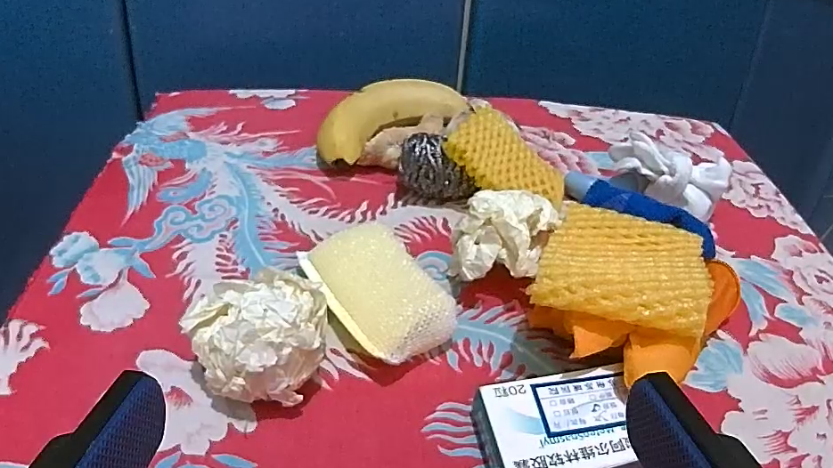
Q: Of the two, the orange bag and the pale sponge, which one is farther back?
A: The pale sponge
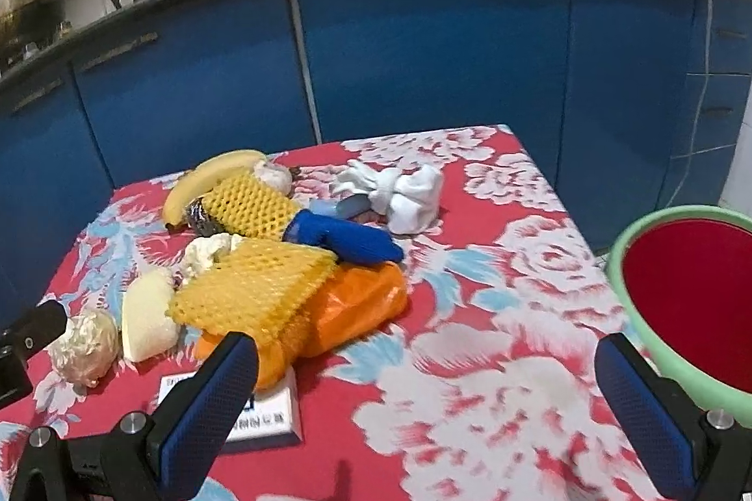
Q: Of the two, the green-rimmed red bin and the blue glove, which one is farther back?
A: The green-rimmed red bin
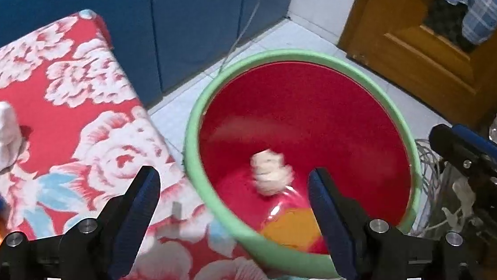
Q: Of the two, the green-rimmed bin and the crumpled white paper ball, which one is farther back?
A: The crumpled white paper ball
